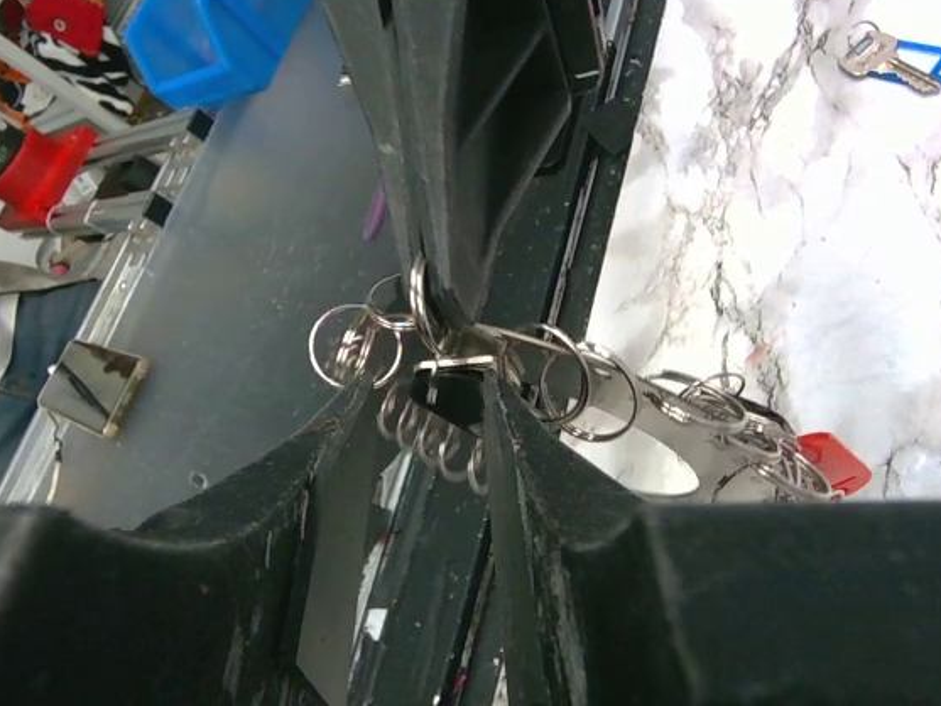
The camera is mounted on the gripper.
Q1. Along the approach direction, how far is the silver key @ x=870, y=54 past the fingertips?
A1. 237 mm.

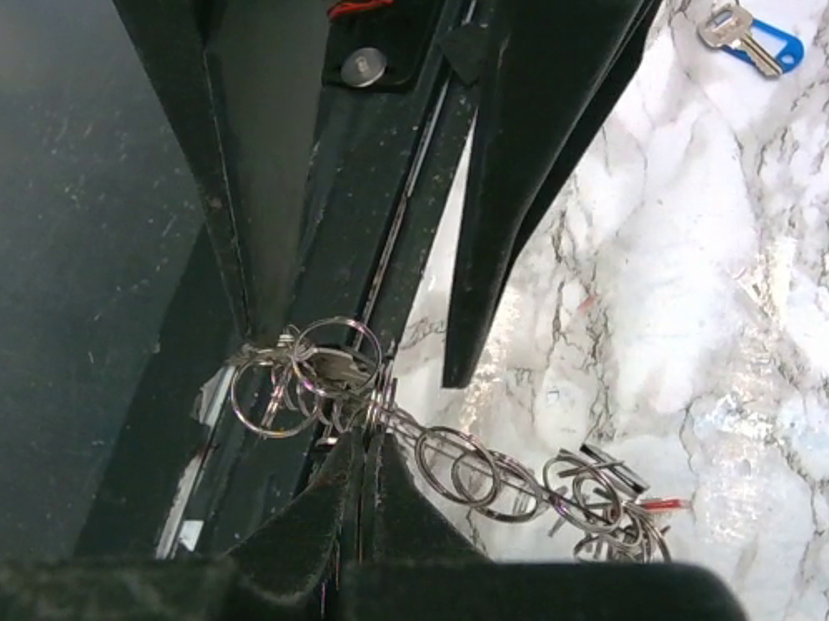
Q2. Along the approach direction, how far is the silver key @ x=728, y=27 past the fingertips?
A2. 282 mm.

